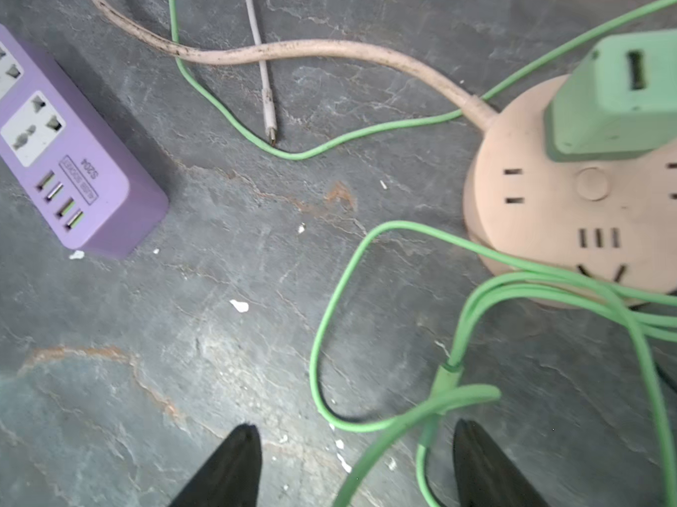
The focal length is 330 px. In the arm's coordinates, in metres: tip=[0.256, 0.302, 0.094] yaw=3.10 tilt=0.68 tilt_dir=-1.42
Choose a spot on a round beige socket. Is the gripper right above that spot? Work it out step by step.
Round beige socket: at (595, 221)
Where the gripper would land: (375, 383)
Offset right in the image ≈ 0.099 m
Offset up in the image ≈ 0.068 m
Image right, in the arm's axes = (cos(yaw), sin(yaw)) = (cos(3.10), sin(3.10)) = (-0.999, 0.042)
Image up, in the arm's axes = (-sin(yaw), cos(yaw)) = (-0.042, -0.999)
Move = offset right * image right + offset up * image up = 0.099 * (-0.999, 0.042) + 0.068 * (-0.042, -0.999) = (-0.102, -0.064) m
Goal = tip + move = (0.256, 0.302) + (-0.102, -0.064) = (0.154, 0.238) m
Distance to move = sqrt((-0.102)^2 + (-0.064)^2) = 0.120 m
Lined up (within 0.02 m)? 0.120 >= 0.02, so no
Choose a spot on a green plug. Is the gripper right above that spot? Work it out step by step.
Green plug: at (632, 92)
Where the gripper would land: (375, 383)
Offset right in the image ≈ 0.090 m
Offset up in the image ≈ 0.096 m
Image right, in the arm's axes = (cos(yaw), sin(yaw)) = (cos(3.10), sin(3.10)) = (-0.999, 0.042)
Image up, in the arm's axes = (-sin(yaw), cos(yaw)) = (-0.042, -0.999)
Move = offset right * image right + offset up * image up = 0.090 * (-0.999, 0.042) + 0.096 * (-0.042, -0.999) = (-0.094, -0.092) m
Goal = tip + move = (0.256, 0.302) + (-0.094, -0.092) = (0.162, 0.210) m
Distance to move = sqrt((-0.094)^2 + (-0.092)^2) = 0.132 m
Lined up (within 0.02 m)? 0.132 >= 0.02, so no
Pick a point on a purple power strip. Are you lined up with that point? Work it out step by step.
Purple power strip: at (55, 142)
Where the gripper would land: (375, 383)
Offset right in the image ≈ -0.178 m
Offset up in the image ≈ 0.126 m
Image right, in the arm's axes = (cos(yaw), sin(yaw)) = (cos(3.10), sin(3.10)) = (-0.999, 0.042)
Image up, in the arm's axes = (-sin(yaw), cos(yaw)) = (-0.042, -0.999)
Move = offset right * image right + offset up * image up = -0.178 * (-0.999, 0.042) + 0.126 * (-0.042, -0.999) = (0.173, -0.133) m
Goal = tip + move = (0.256, 0.302) + (0.173, -0.133) = (0.429, 0.169) m
Distance to move = sqrt(0.173^2 + (-0.133)^2) = 0.218 m
Lined up (within 0.02 m)? 0.218 >= 0.02, so no
